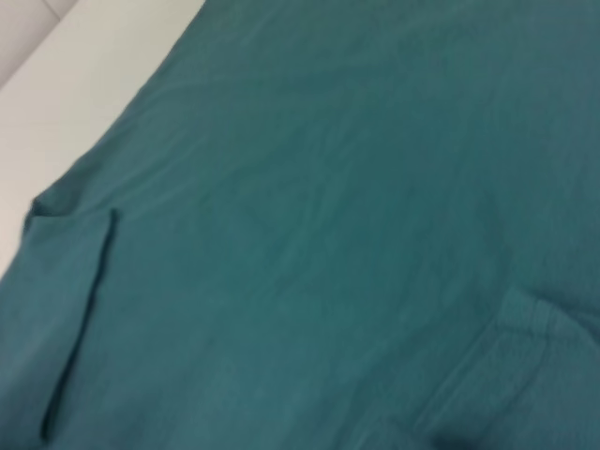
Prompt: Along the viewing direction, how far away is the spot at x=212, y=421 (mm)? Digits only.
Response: 293

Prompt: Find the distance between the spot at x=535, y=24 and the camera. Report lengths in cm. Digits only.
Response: 37.0

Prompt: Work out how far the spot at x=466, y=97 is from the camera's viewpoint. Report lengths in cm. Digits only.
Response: 35.7

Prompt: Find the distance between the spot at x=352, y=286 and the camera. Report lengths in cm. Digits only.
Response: 30.5

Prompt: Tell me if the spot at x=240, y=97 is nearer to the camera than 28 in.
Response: Yes.

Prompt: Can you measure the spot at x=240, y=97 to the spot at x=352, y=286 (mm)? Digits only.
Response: 241

